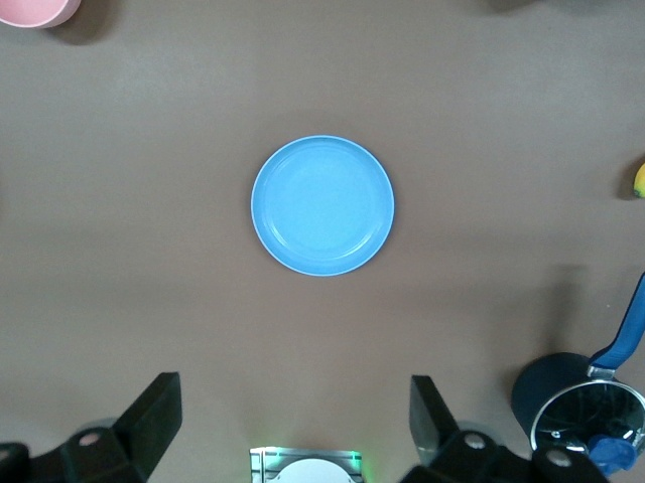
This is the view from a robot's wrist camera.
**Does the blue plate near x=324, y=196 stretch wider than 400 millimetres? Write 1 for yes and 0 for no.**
0

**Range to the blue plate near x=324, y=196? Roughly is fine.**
56 centimetres

